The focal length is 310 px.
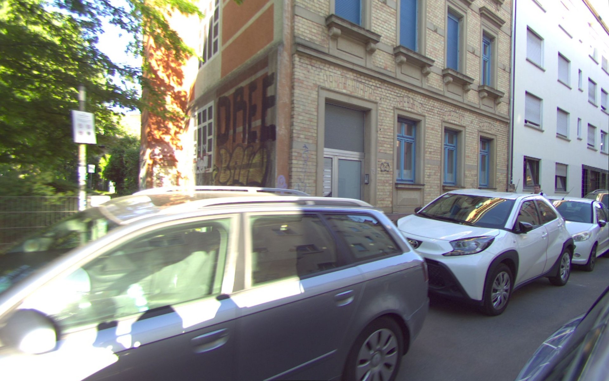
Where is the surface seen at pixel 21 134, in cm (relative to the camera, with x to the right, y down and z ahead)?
(-614, -111, 694)

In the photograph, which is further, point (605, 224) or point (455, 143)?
point (455, 143)

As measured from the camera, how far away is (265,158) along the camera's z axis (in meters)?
6.82

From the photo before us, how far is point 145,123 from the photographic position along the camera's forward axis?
11.9 metres

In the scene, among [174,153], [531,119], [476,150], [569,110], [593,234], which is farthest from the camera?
[569,110]

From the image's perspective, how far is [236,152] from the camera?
8.09 metres

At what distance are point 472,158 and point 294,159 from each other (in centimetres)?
736

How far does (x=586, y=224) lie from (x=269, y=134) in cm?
687

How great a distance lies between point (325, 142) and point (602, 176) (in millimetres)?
23883

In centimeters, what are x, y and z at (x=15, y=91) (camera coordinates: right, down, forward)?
(-580, -187, 641)

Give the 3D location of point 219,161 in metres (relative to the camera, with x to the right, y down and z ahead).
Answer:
(-2.31, -0.71, 9.04)

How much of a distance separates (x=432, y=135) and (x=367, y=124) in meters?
2.62

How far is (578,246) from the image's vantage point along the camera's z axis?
6184 mm

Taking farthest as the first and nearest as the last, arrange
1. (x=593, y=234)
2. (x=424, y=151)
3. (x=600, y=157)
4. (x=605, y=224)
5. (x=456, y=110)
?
(x=600, y=157) > (x=456, y=110) > (x=424, y=151) > (x=605, y=224) > (x=593, y=234)

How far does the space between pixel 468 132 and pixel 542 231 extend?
264 inches

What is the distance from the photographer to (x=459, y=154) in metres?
10.6

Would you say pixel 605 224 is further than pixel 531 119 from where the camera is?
No

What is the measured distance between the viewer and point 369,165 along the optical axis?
26.1 ft

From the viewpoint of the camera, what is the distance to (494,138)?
11863 millimetres

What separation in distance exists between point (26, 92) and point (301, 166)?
16.3 feet

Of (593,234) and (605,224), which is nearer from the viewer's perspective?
(593,234)

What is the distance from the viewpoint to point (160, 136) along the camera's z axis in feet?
38.2

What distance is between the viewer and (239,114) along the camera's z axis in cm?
799
